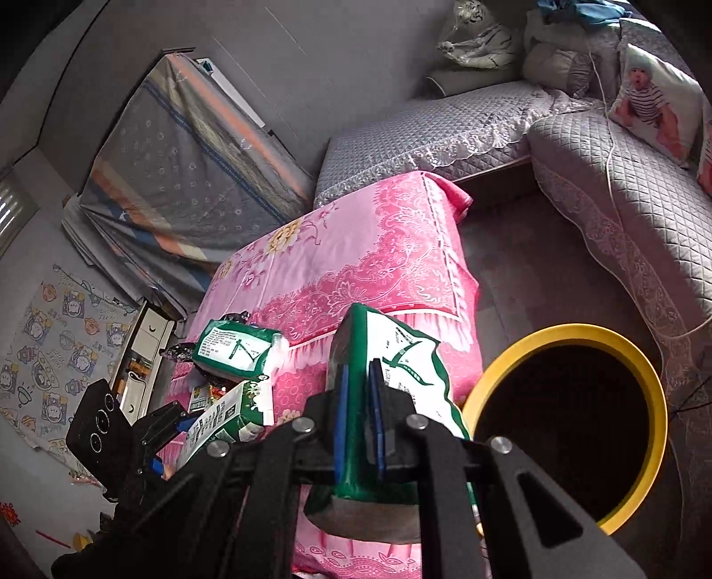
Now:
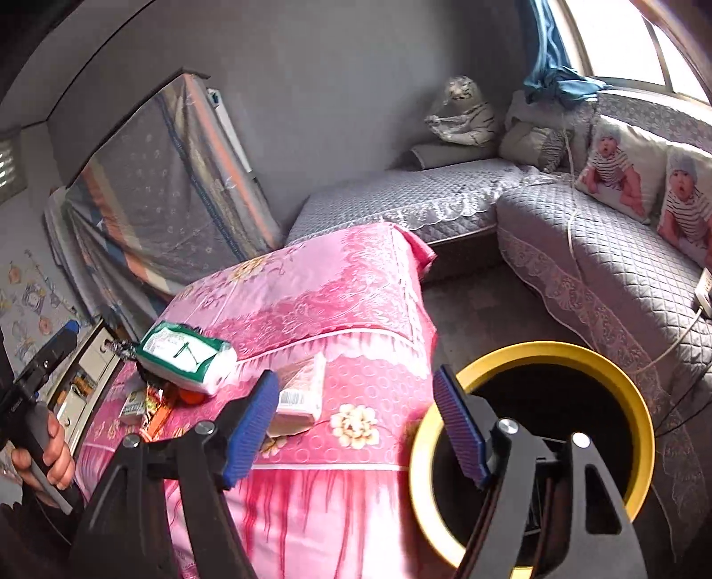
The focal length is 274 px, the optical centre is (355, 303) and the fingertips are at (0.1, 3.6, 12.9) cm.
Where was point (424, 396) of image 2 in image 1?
[468, 370]
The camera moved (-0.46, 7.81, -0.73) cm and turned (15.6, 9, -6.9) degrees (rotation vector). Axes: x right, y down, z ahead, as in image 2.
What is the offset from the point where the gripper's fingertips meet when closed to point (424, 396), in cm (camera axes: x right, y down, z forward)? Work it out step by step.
Match in image 1: (468, 370)
Lens distortion: small
Corrected for the turn = (468, 370) rotated by (-15.6, -9, 6.9) degrees = (416, 463)
Parallax in y = 463 - 396 = 67 px
Pixels from centre = 463 - 303 = 160 px
Depth = (focal length × move down - pixels from centre × move ahead) / parallax = (274 × 7.81 - 160 × (-0.73)) / 67 = (2139.94 - (-116.8)) / 67 = 2256.74 / 67 = 33.7 cm
Right of the camera ≈ 9.1 cm
Down from the camera ≈ 12.2 cm
From the fingertips = (right, down, depth) - fingertips = (9.1, 12.2, 33.7) - (0.1, 3.6, 12.9) = (9.0, 8.6, 20.8) cm
Would closing now pinch that exact spot? no
